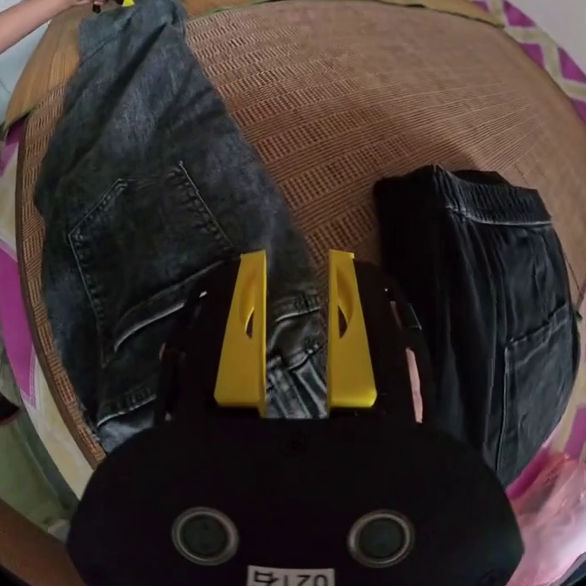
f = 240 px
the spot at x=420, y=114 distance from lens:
30 centimetres
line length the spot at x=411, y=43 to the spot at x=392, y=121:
34 centimetres
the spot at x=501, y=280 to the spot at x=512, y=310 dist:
3 centimetres
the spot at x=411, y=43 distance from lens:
33 centimetres
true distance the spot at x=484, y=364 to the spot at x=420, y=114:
38 centimetres
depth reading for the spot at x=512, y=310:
18 centimetres
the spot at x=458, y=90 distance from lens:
32 centimetres
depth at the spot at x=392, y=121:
29 centimetres
